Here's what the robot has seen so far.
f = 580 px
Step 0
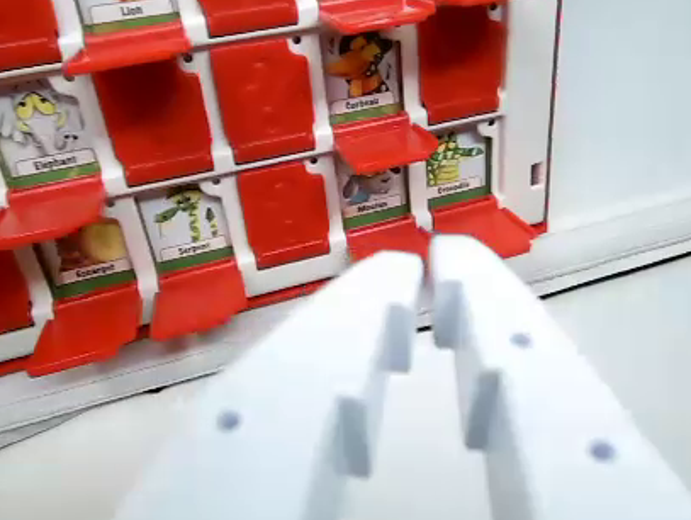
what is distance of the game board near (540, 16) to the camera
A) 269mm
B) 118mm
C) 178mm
C
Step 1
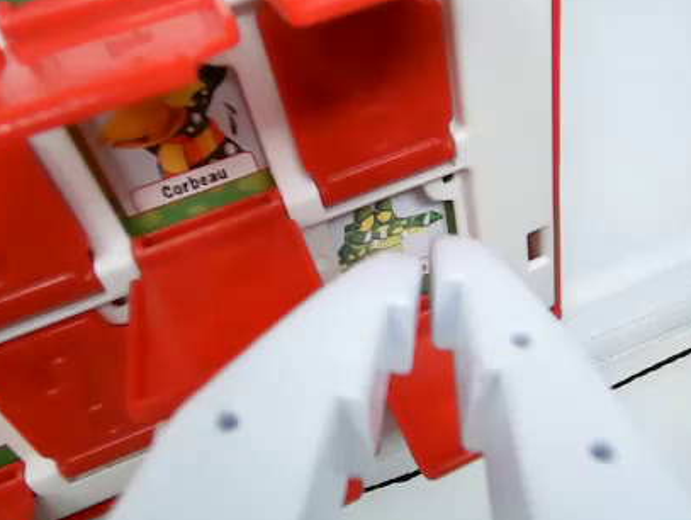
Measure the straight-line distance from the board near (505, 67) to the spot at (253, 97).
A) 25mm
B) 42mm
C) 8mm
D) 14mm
B
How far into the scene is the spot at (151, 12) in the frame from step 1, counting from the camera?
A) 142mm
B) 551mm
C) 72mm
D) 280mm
C
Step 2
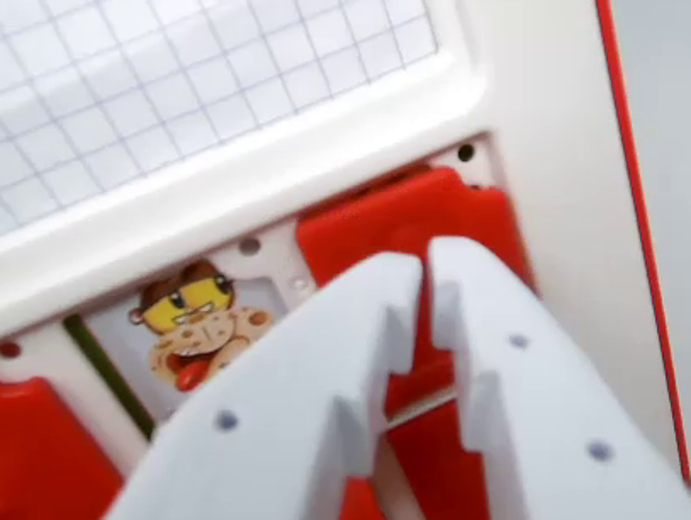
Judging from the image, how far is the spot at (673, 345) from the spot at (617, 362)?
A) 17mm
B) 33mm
B
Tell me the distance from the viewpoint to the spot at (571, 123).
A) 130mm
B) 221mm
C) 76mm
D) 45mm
C
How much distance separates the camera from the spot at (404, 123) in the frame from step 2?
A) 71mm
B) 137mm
A
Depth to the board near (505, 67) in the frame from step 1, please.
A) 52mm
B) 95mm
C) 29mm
B
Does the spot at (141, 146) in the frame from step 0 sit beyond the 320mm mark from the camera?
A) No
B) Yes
A
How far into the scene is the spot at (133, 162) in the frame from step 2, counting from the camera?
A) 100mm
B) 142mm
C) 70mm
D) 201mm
C
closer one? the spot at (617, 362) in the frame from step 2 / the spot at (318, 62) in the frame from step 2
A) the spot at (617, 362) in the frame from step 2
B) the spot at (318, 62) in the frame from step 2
B
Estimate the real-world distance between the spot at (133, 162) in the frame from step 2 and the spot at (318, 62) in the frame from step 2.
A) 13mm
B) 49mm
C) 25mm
C
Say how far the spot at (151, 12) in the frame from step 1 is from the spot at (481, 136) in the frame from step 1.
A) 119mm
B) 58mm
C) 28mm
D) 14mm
B
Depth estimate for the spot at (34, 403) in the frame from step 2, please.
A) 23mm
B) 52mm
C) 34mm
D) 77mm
D
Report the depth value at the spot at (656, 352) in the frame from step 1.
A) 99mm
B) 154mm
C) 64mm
B
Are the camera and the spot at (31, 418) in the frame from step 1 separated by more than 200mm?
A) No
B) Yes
A
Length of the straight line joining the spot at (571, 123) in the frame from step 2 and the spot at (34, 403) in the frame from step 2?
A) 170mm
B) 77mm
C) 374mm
B
